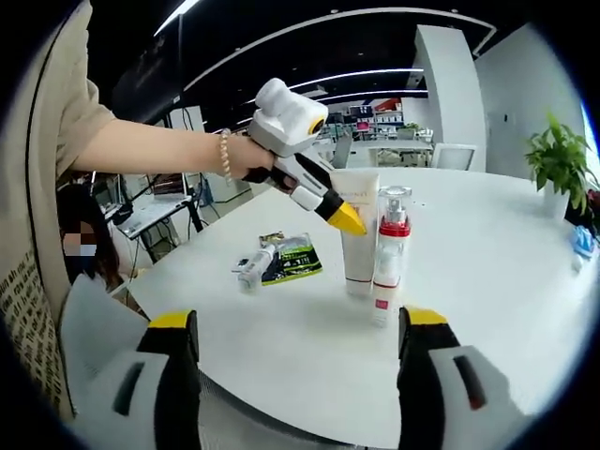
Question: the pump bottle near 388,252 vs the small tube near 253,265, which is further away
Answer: I'd go with the small tube.

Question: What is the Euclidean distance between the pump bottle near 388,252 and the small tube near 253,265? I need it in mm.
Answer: roughly 256 mm

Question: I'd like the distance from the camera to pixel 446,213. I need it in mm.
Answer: The depth is 438 mm.

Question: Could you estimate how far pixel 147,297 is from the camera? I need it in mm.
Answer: Maybe 346 mm.

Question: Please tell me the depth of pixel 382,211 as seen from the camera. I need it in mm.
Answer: It's 209 mm away.

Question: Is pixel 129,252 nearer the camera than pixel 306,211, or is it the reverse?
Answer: It's pixel 306,211.

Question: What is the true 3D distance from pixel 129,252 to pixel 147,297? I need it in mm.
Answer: roughly 1604 mm

